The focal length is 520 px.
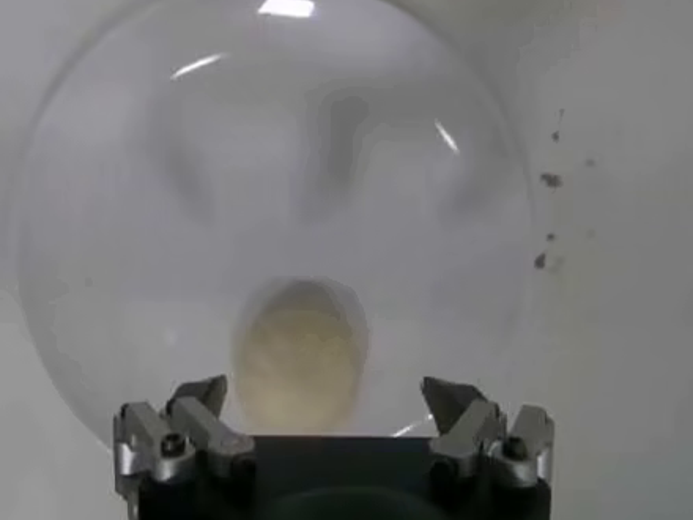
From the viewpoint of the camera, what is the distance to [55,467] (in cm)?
31.0

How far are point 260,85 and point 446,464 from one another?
0.25 meters

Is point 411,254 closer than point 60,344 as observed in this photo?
No

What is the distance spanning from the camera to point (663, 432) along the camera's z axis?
1.290ft

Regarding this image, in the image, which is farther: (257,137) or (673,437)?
(673,437)

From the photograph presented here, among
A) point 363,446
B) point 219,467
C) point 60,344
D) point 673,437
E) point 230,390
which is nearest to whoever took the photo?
point 219,467

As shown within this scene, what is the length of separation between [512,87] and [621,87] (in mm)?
78

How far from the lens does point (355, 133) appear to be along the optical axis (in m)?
0.33

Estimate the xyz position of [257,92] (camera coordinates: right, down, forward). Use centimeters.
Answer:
(-5.5, -10.2, 31.6)

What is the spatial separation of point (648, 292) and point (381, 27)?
0.26m

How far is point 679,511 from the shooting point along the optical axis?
1.310 ft

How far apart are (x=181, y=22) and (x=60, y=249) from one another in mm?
148

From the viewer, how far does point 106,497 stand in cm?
31.7

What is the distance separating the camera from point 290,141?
0.33m

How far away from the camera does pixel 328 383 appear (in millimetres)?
335

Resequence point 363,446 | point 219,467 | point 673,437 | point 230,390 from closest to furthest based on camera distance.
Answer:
point 219,467
point 363,446
point 230,390
point 673,437

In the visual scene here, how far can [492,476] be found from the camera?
0.504 feet

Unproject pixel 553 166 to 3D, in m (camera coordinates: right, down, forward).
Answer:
(0.139, -0.063, 0.367)

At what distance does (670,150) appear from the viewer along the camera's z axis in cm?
38.3

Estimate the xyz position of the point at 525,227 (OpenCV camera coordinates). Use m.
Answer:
(0.117, -0.021, 0.354)

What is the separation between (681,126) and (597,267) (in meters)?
0.11

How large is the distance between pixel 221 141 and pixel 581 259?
256mm

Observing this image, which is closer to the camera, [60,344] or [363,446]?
[363,446]
